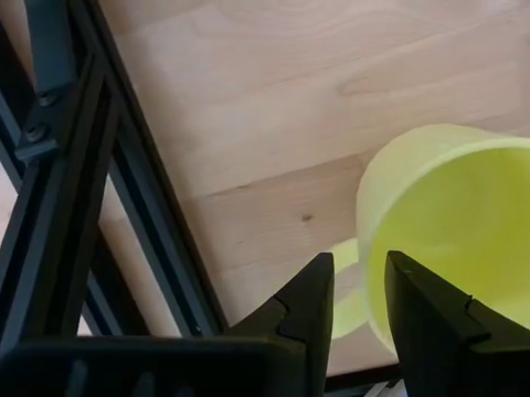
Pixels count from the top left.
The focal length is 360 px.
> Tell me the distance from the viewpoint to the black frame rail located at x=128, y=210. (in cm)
19.9
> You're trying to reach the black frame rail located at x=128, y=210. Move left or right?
left
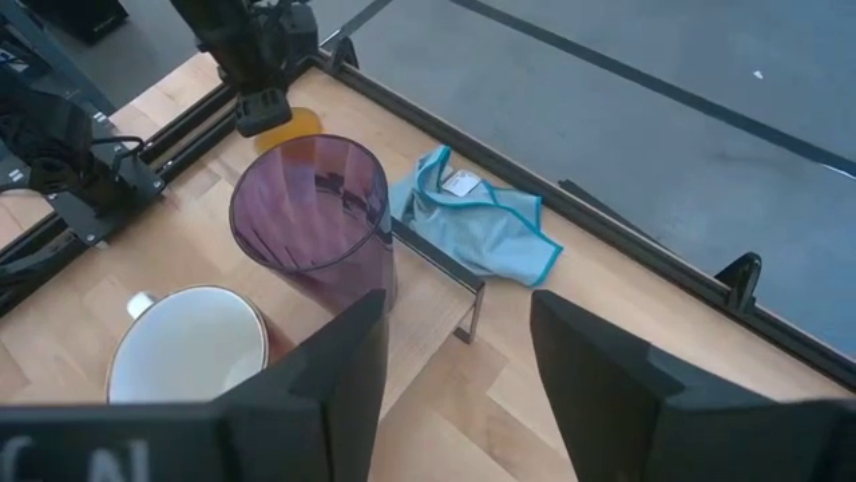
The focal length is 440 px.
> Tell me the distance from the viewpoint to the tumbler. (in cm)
32.0
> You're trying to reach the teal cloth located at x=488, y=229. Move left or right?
right
